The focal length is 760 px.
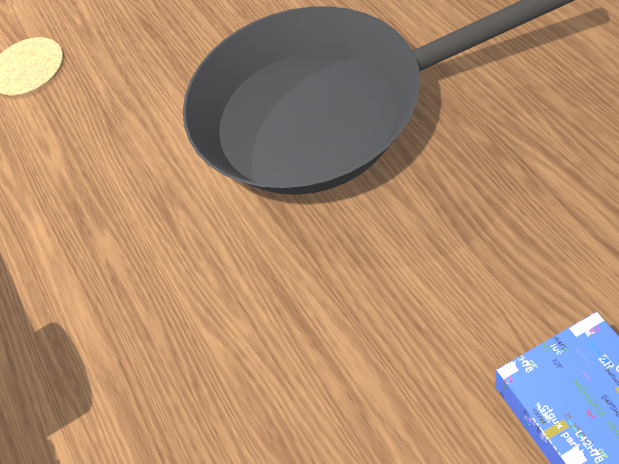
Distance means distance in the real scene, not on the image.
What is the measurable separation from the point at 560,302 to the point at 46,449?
0.452 m

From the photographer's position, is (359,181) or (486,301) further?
(359,181)

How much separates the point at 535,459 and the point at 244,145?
410 millimetres

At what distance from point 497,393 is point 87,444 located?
0.344 m

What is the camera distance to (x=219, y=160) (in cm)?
75.7

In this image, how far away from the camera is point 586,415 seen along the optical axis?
54.5 cm

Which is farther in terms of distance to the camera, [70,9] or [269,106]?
[70,9]

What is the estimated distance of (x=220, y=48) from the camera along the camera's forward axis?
811 mm

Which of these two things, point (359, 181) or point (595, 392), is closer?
point (595, 392)

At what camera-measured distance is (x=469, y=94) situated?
0.772m

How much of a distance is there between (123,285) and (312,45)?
33.4cm

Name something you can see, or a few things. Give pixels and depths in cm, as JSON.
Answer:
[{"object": "pan", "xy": [321, 92], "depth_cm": 80.4}, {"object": "coaster", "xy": [25, 67], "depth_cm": 91.2}]

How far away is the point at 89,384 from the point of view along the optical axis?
2.198ft

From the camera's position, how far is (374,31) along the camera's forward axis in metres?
0.794

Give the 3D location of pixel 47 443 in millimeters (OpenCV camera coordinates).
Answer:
(-226, 182, 647)

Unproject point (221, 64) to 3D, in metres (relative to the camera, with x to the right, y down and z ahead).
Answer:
(-0.095, -0.180, 0.815)

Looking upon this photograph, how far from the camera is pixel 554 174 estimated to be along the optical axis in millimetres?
703

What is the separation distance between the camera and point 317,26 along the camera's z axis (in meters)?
0.824
